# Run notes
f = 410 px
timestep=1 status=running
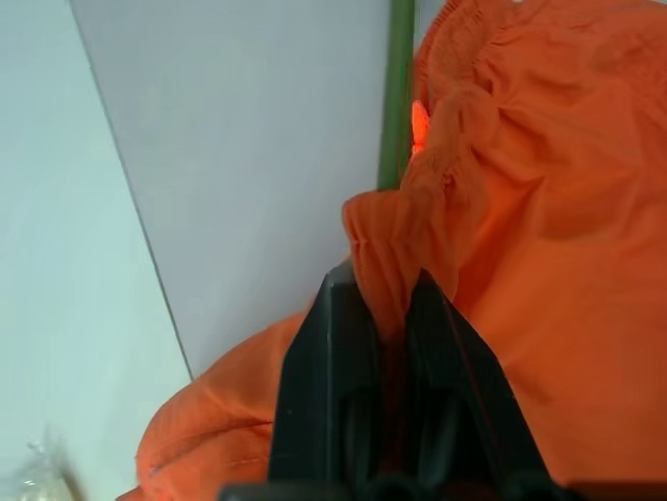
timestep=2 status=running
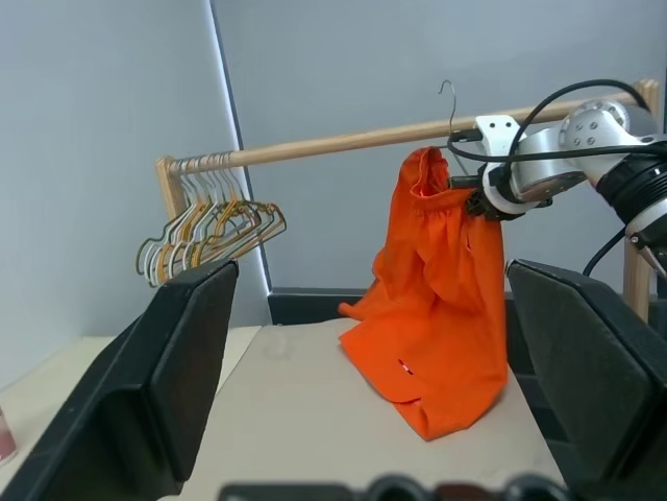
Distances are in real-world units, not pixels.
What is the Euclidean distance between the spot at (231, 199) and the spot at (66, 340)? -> 395 millimetres
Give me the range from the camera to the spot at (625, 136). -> 325 millimetres
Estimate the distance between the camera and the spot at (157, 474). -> 69 millimetres
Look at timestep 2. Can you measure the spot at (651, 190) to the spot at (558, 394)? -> 307 millimetres
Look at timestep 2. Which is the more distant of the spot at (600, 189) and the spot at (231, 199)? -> The spot at (231, 199)
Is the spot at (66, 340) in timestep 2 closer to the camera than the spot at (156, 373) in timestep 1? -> Nope
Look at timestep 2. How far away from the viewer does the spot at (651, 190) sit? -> 308 millimetres
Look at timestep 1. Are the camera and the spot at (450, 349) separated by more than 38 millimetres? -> Yep
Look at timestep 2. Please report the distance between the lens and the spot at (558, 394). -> 83 millimetres
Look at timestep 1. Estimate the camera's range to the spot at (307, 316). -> 68 millimetres
